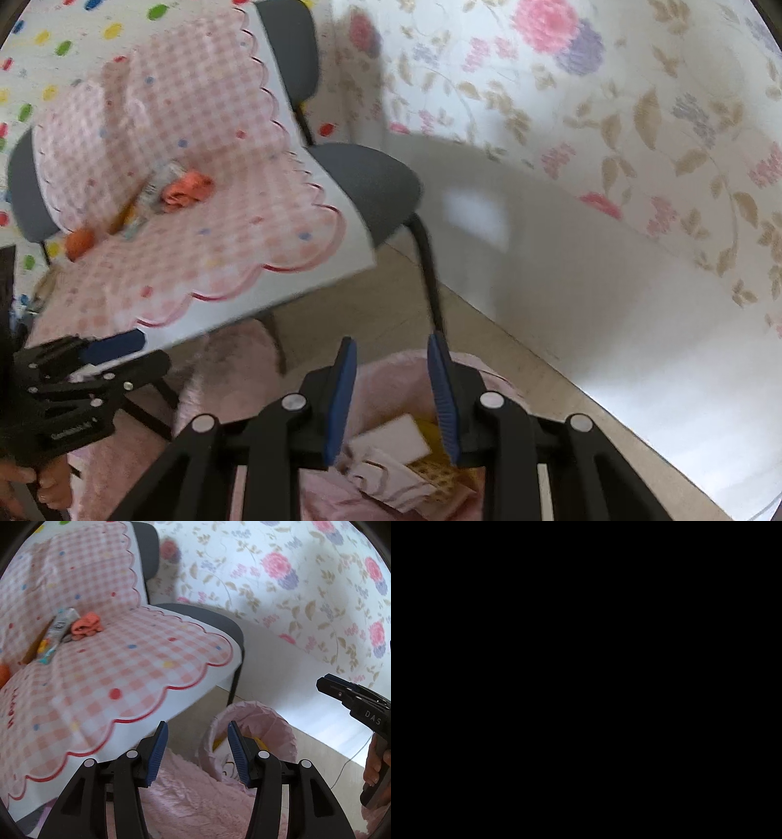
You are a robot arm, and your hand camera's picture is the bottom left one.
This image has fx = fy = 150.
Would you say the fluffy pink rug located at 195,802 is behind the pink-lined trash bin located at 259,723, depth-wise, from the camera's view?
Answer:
no
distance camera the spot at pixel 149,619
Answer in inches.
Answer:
13.2 inches
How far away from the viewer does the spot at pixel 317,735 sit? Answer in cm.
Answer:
65.9 centimetres
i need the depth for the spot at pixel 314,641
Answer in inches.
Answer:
17.1 inches
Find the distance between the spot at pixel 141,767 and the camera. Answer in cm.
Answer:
6.7 centimetres
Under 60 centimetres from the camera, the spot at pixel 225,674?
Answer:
yes
